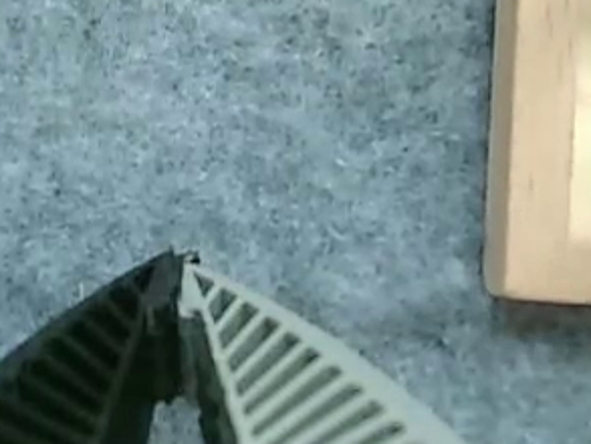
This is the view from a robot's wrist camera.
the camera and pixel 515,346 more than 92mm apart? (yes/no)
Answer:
yes
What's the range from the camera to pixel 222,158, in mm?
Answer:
131
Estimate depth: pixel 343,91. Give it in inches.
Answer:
5.3
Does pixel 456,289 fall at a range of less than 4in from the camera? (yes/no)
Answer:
no
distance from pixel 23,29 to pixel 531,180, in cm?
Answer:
7.5
